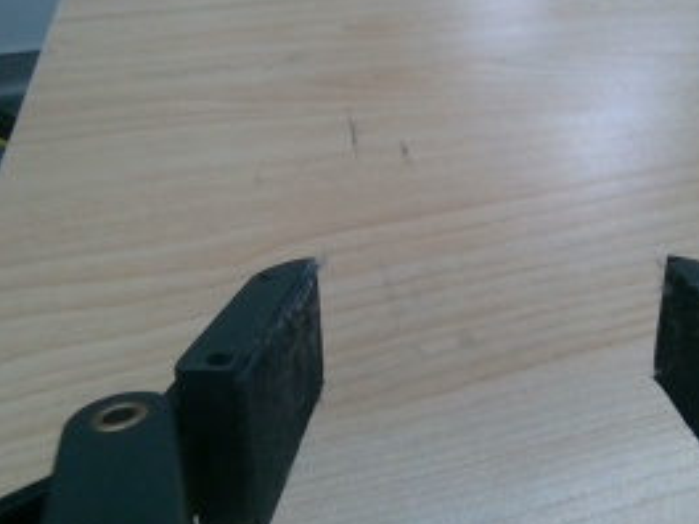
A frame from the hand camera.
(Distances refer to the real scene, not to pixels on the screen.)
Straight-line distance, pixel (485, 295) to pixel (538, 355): 30 mm.
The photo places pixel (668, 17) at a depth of 324 mm.
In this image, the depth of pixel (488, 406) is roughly 172 mm.
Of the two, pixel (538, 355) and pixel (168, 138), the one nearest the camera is pixel (538, 355).
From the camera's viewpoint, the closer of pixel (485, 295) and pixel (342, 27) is pixel (485, 295).
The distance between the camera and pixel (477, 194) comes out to 234 mm.
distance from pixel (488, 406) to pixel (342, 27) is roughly 246 mm
